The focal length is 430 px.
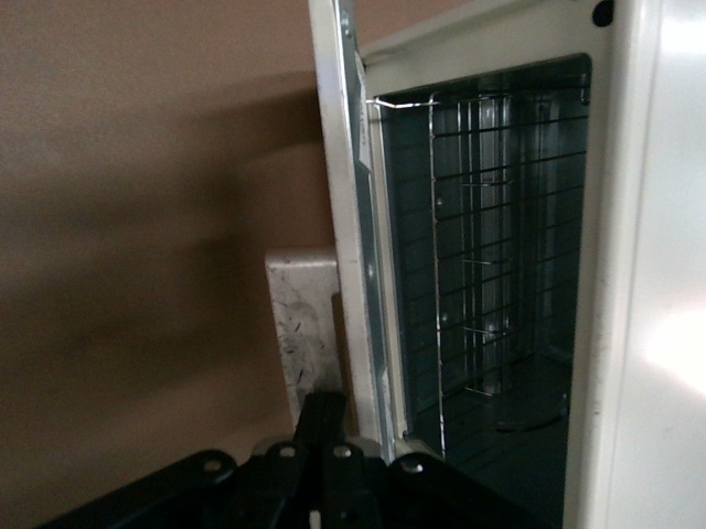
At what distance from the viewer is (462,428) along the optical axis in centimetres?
36.7

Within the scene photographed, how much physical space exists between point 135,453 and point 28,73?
9.11 inches

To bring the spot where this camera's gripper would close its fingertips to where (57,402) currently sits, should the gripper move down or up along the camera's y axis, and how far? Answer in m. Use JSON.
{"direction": "down", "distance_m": 0.028}

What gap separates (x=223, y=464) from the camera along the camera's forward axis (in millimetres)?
103

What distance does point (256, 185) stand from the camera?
28.3cm

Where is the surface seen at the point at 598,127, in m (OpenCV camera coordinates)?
(0.078, -0.045, 0.136)

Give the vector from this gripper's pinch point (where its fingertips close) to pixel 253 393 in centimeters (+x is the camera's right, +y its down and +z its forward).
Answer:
(-6.8, 4.2, 15.9)

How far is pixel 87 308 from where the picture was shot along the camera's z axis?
0.246 meters

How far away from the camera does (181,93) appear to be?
0.249m

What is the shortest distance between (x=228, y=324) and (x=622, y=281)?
23.5 centimetres

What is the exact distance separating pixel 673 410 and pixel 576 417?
64 millimetres

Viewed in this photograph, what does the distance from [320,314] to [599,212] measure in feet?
0.332

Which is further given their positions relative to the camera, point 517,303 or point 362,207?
point 517,303

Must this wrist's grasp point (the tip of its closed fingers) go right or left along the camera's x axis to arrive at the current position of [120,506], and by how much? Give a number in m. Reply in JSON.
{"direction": "left", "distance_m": 0.039}

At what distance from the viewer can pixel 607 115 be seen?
133mm

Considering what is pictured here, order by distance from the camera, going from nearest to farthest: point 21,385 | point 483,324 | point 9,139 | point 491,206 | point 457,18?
point 457,18, point 9,139, point 21,385, point 491,206, point 483,324

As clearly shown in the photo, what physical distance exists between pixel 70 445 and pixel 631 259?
31.3cm

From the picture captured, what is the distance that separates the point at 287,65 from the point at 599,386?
253 millimetres

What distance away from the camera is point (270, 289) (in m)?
0.144

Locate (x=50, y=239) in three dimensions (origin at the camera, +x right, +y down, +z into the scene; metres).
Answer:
(-0.168, -0.014, 0.230)

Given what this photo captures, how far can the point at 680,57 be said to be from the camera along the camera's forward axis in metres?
0.135

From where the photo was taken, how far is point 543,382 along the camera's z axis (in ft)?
1.353

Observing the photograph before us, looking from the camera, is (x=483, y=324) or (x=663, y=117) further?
(x=483, y=324)

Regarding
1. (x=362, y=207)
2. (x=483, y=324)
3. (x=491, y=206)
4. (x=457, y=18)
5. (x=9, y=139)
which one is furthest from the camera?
(x=483, y=324)

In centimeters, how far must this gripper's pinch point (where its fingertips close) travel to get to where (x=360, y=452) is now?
5.0

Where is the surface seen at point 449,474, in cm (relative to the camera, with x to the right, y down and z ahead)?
(2.1, 4.9, 9.8)

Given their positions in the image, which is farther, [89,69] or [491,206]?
[491,206]
